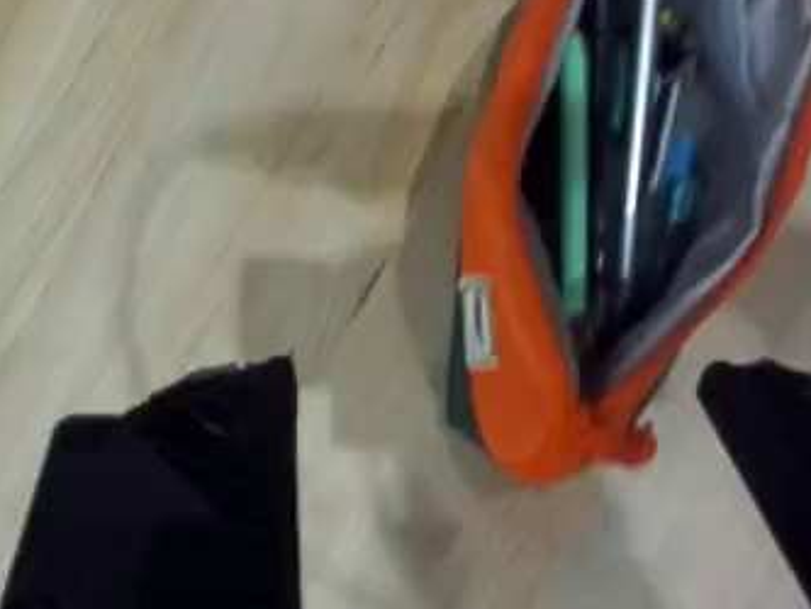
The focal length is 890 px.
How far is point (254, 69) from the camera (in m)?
0.41
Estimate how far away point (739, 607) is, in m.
0.40
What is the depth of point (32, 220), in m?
0.43
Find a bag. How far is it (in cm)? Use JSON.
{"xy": [558, 371], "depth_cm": 31.6}
